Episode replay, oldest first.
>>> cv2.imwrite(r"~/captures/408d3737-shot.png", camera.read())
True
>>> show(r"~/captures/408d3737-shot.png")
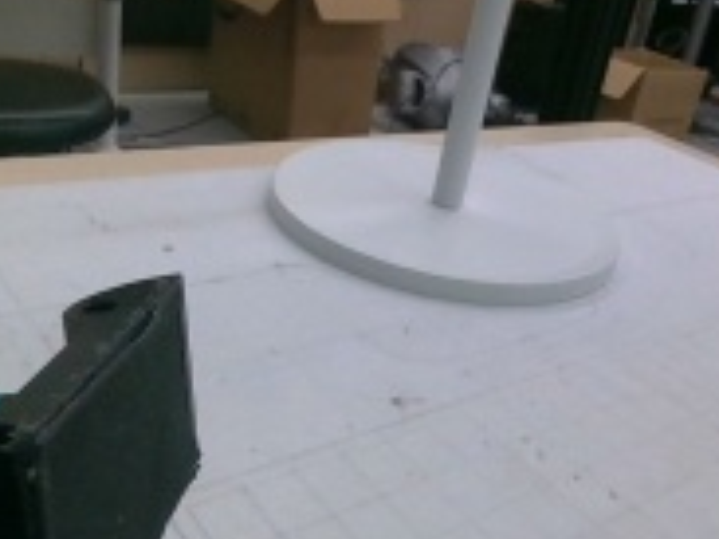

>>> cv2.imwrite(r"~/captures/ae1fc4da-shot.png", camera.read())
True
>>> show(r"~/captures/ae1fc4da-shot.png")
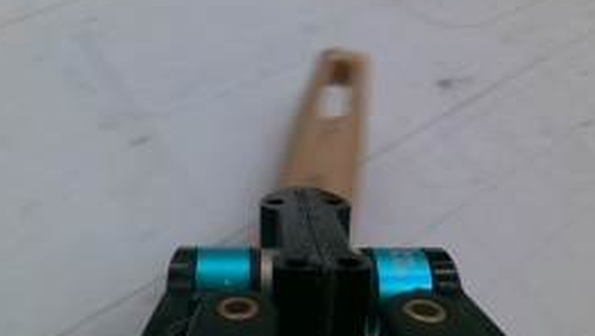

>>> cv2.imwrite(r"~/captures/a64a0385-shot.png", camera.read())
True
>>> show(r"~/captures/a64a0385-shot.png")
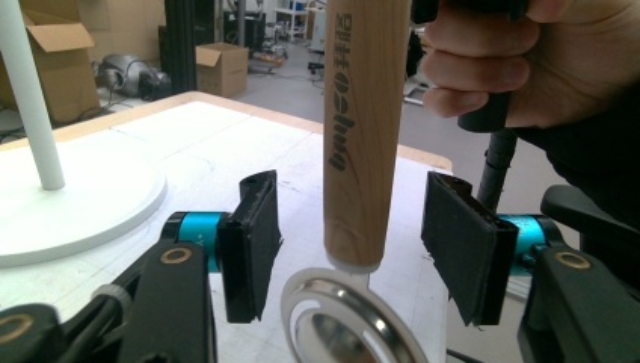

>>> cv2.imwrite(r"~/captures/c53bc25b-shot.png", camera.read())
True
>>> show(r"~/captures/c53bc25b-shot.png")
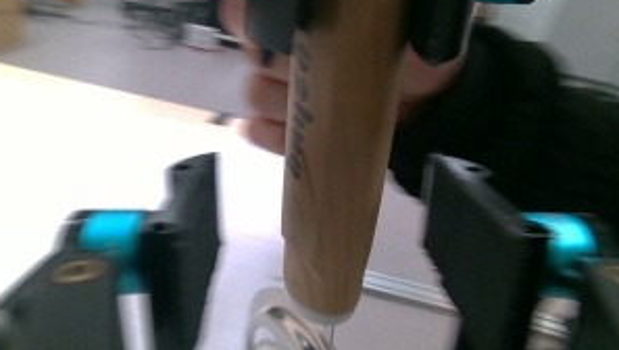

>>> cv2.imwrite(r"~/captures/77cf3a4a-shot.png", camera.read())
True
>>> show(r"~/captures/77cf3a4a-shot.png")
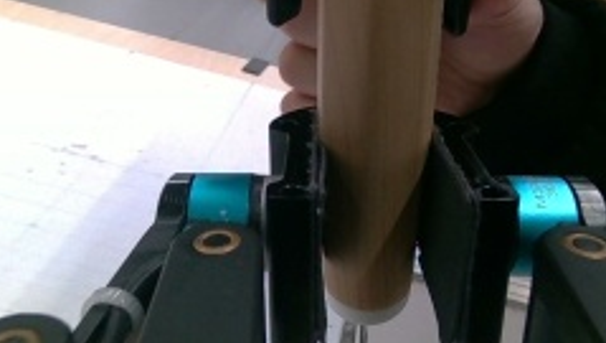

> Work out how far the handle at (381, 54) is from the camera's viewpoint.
Around 8.1 cm
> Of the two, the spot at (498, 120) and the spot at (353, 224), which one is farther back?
The spot at (498, 120)
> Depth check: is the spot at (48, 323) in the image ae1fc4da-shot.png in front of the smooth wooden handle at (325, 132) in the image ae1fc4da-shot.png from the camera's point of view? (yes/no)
Yes
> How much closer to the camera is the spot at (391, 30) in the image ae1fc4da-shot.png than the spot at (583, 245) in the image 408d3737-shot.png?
27.6 cm
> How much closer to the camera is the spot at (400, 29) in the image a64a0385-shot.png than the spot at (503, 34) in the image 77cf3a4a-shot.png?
11.1 cm
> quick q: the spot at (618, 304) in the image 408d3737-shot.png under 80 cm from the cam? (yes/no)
Yes
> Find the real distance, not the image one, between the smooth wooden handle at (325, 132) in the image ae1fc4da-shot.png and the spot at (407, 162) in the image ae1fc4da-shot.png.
Around 3.2 cm
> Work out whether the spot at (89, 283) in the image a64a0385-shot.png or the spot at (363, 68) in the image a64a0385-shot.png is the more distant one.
The spot at (89, 283) in the image a64a0385-shot.png
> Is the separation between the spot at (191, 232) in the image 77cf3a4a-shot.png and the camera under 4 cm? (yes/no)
No
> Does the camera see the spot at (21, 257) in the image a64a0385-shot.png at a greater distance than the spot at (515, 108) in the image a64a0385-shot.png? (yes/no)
Yes
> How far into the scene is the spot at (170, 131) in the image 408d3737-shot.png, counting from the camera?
Around 254.1 cm
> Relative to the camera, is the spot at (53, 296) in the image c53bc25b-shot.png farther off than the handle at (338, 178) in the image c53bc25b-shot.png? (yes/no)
No
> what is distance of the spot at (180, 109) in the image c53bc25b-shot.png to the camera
Around 58.4 cm
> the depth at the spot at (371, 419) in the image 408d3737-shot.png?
Around 32.6 cm
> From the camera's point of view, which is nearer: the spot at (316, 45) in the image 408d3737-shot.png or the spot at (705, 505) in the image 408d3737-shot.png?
The spot at (705, 505) in the image 408d3737-shot.png
